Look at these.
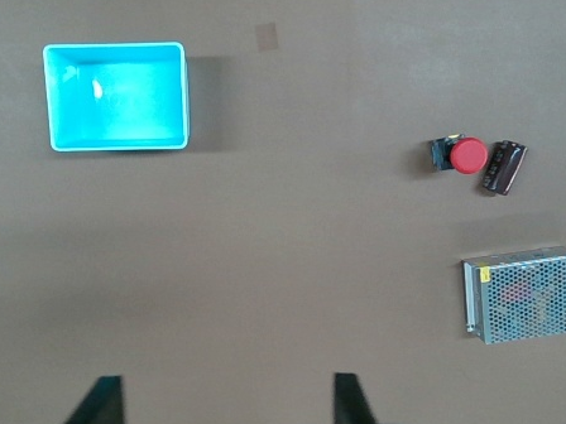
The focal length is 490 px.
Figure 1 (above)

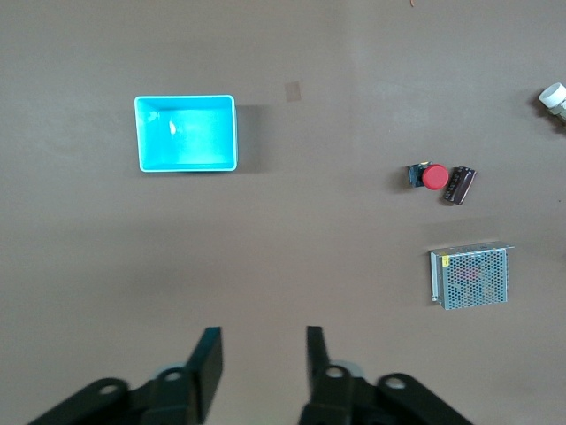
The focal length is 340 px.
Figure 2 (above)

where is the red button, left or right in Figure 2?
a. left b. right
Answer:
b
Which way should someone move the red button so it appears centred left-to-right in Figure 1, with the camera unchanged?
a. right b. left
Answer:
b
